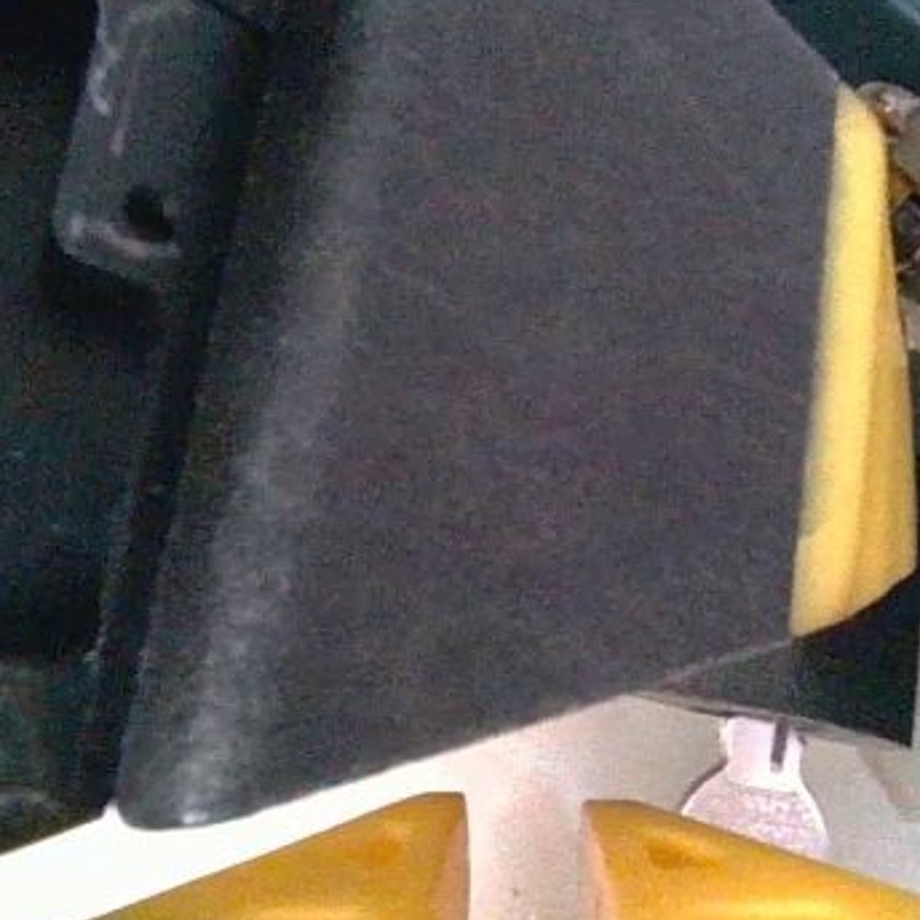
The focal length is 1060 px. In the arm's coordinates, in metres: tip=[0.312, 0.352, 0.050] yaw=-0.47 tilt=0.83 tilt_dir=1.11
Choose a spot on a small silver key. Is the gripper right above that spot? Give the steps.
Small silver key: at (782, 819)
Where the gripper would land: (545, 852)
Offset right in the picture ≈ 0.027 m
Offset up in the picture ≈ 0.002 m
Picture right, in the arm's axes = (cos(yaw), sin(yaw)) = (cos(-0.47), sin(-0.47)) = (0.892, -0.453)
Picture up, in the arm's axes = (-sin(yaw), cos(yaw)) = (0.453, 0.892)
Move = offset right * picture right + offset up * picture up = 0.027 * (0.892, -0.453) + 0.002 * (0.453, 0.892) = (0.025, -0.010) m
Goal = tip + move = (0.312, 0.352) + (0.025, -0.010) = (0.337, 0.342) m
Length of the move = sqrt(0.025^2 + (-0.010)^2) = 0.027 m
Lined up (within 0.02 m)? 0.027 >= 0.02, so no
